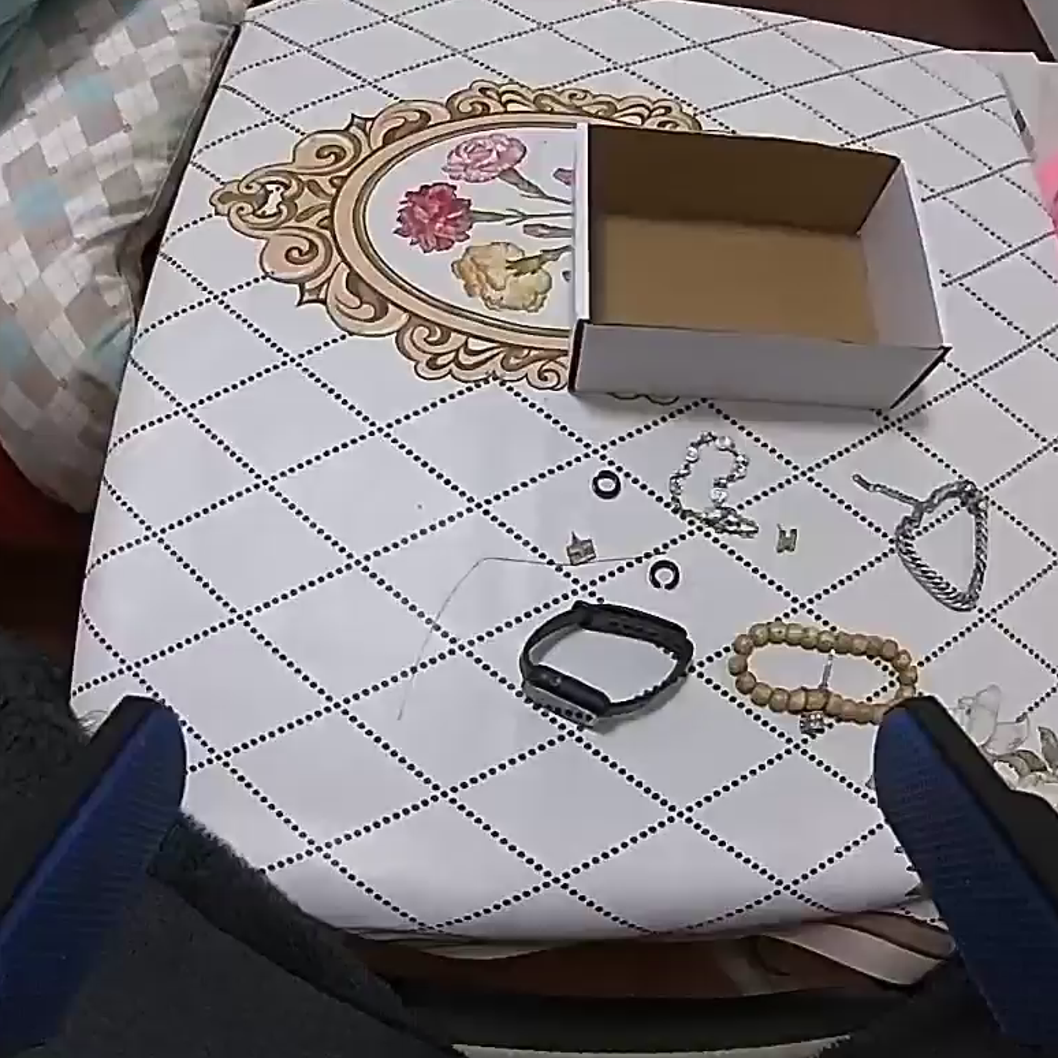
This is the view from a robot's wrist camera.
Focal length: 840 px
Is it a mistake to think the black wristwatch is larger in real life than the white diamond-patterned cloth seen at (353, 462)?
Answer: Yes.
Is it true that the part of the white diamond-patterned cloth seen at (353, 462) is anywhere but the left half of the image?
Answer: No.
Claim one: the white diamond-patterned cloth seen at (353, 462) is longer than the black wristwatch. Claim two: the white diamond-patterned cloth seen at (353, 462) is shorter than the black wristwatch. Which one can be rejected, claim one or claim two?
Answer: Claim two.
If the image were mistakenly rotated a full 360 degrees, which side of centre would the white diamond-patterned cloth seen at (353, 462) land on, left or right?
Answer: Left.
